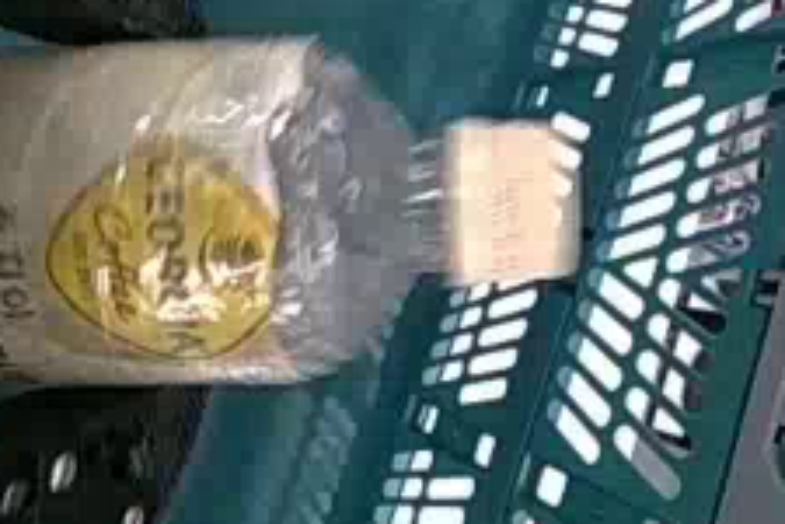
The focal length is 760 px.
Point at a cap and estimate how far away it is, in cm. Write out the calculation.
Position in the image: (514, 200)
Edge pixels: (511, 120), (511, 284)
Size in the image = 284 − 120 = 164 px
Physical size ≈ 3.3 cm
Depth = focal length × physical size ÷ size in the image = 760 × 3.3 ÷ 164 = 15.3 cm
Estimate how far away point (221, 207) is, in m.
0.13
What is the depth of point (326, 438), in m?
0.37
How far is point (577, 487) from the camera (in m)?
0.27
